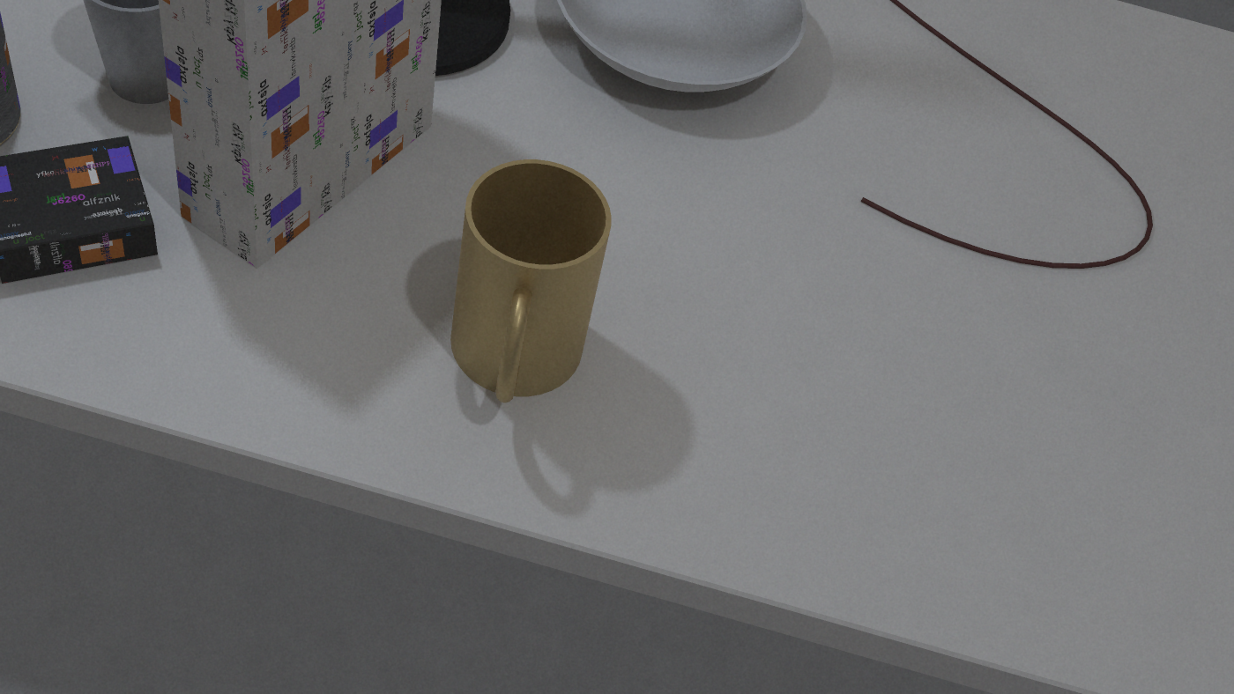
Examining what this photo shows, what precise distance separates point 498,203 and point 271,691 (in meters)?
0.890

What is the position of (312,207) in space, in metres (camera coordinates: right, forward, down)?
(-0.183, 0.922, -0.084)

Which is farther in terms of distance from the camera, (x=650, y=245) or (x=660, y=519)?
(x=650, y=245)

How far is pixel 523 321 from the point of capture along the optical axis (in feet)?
2.595

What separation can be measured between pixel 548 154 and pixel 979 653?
1.363 feet

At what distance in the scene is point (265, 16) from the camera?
2.522 feet

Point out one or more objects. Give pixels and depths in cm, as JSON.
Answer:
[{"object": "mug", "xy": [523, 293], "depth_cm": 79.8}]

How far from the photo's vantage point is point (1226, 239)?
1.050 m

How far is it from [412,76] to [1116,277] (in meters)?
0.475

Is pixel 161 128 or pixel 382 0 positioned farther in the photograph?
pixel 161 128

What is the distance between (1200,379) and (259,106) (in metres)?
0.598

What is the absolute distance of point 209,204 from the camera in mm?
891

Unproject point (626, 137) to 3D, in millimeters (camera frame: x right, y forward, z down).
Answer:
(6, 1020, -139)

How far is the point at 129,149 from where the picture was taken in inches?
35.80

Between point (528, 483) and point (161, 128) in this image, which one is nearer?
point (528, 483)

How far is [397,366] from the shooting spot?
879 mm

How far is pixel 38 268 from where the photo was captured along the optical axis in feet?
2.861

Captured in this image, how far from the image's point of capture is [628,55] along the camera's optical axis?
3.489ft
